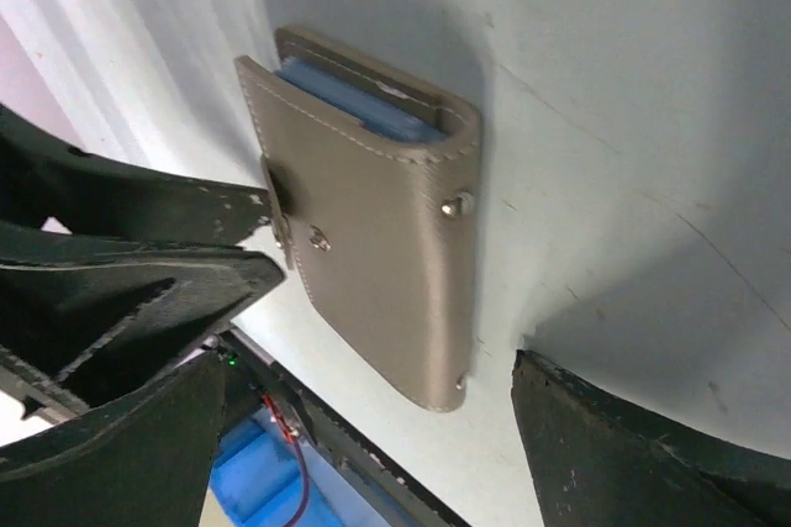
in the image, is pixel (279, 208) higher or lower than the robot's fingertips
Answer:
higher
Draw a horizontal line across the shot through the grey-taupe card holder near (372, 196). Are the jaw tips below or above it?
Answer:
below
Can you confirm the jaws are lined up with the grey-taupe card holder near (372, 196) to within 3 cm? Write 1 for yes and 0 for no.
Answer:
0
